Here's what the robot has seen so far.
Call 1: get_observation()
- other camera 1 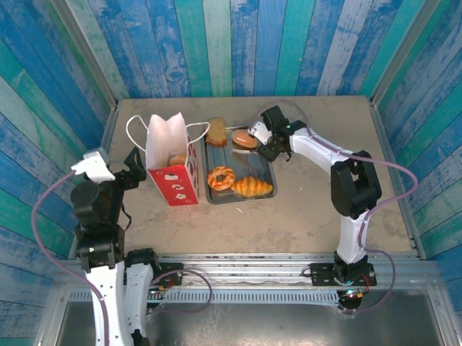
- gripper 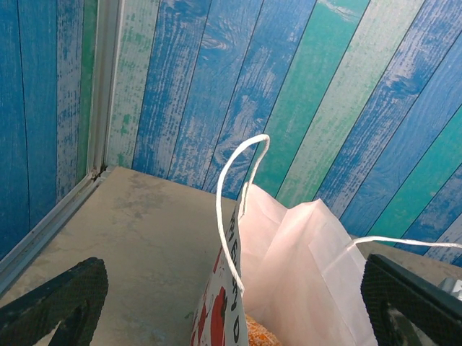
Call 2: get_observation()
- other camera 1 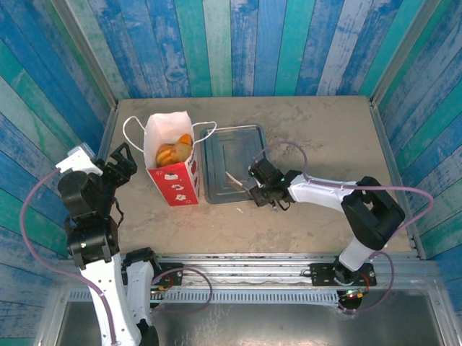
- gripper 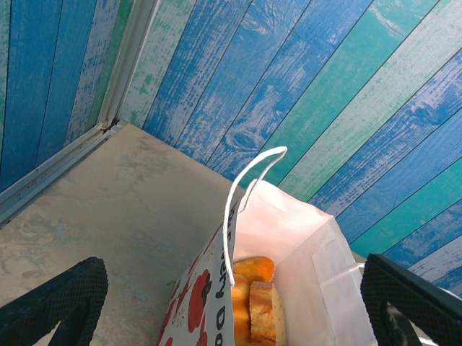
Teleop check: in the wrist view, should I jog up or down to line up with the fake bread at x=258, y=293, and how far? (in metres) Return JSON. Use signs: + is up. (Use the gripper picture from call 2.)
{"up_m": -0.183}
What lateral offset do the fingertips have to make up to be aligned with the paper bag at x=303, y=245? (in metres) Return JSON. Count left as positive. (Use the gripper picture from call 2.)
{"left_m": -0.092}
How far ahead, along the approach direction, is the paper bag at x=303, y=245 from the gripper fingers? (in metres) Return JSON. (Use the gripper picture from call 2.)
{"estimate_m": 0.219}
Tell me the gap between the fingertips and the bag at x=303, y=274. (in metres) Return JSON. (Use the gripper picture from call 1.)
{"estimate_m": 0.261}
